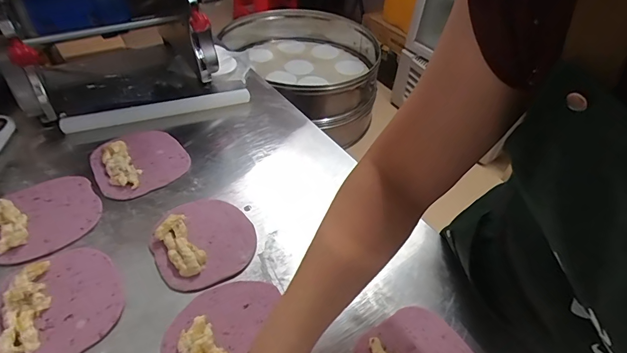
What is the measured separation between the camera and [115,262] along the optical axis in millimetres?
475

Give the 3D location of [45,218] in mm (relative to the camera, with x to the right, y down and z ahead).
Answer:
(-357, 55, 504)

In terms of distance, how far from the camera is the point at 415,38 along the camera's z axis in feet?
6.058

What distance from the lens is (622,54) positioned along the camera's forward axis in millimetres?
196

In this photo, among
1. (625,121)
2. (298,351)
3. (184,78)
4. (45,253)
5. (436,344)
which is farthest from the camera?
(184,78)

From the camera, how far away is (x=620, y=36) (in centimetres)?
19.5

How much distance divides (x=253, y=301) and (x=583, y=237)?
33.9 cm

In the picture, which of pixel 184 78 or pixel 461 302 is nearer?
pixel 461 302

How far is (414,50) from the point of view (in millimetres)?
1881

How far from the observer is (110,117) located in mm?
647

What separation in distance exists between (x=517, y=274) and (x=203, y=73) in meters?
0.638

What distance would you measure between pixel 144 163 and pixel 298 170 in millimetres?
243

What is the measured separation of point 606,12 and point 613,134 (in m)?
0.064

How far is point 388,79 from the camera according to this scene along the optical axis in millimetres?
2184

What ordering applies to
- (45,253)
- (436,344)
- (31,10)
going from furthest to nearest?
(31,10) > (45,253) > (436,344)

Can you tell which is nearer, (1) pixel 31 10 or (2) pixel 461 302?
(2) pixel 461 302

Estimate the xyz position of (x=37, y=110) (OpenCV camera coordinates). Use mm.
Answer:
(-435, -104, 597)

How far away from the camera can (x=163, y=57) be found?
0.904 meters

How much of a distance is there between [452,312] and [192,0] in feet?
2.009

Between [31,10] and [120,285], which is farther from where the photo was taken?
[31,10]

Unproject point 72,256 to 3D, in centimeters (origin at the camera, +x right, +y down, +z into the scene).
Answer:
(-29.9, 9.9, 47.1)

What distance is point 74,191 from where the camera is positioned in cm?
54.4

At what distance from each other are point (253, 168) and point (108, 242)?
0.756 feet
